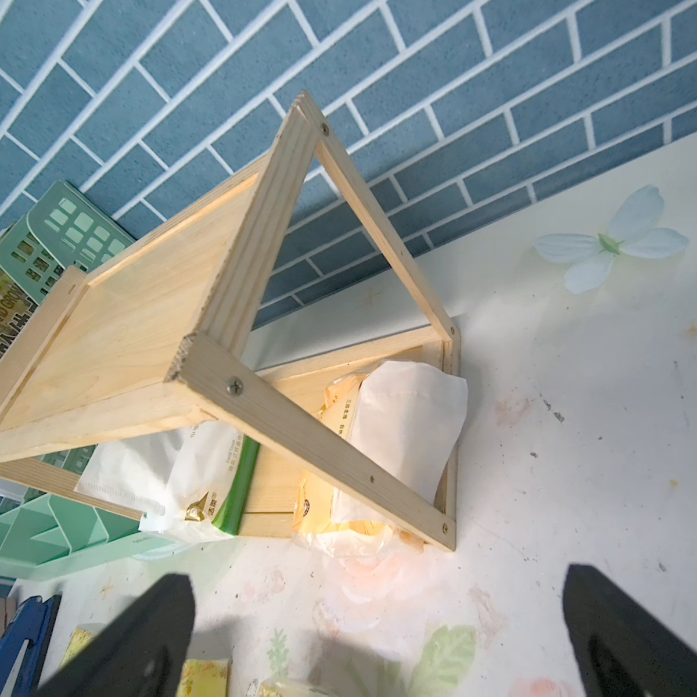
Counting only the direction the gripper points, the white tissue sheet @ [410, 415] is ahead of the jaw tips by 178mm.
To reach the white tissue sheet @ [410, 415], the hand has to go right.
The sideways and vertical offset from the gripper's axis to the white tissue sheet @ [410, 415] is 29mm to the right and 73mm down.
